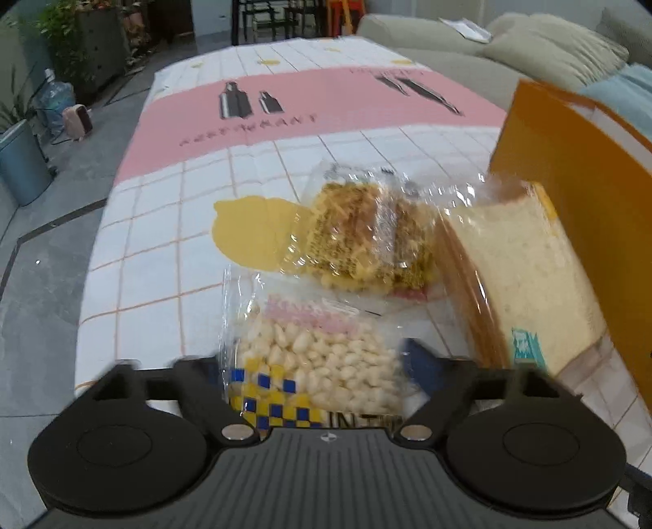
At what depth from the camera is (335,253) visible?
170 millimetres

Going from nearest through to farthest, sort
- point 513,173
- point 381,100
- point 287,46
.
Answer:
1. point 513,173
2. point 381,100
3. point 287,46

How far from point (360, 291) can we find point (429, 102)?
358 millimetres

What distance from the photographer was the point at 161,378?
0.268 ft

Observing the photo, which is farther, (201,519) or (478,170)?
(478,170)

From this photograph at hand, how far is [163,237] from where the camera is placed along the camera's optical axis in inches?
7.99

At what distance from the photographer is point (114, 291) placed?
17.4cm

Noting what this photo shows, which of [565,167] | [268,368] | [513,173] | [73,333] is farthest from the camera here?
[73,333]

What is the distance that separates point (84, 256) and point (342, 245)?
902 millimetres

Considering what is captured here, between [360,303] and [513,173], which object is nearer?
[360,303]

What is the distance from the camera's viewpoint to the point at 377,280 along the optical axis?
0.538ft

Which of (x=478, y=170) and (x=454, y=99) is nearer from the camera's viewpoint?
(x=478, y=170)

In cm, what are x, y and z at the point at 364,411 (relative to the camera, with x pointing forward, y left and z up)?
(11.7, -1.5, -5.7)

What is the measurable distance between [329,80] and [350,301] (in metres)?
0.414

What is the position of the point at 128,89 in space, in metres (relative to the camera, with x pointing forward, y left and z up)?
(1.758, 1.643, 1.532)

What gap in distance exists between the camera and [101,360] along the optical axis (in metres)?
0.144

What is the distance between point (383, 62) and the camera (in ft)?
1.730

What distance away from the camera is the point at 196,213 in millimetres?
218

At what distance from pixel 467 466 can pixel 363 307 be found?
4.62 inches

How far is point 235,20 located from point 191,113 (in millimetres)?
2929

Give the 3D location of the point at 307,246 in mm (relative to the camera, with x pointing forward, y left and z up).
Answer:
(178, 12, 17)

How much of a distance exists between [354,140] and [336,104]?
0.108 metres

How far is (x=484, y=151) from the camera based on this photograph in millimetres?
291
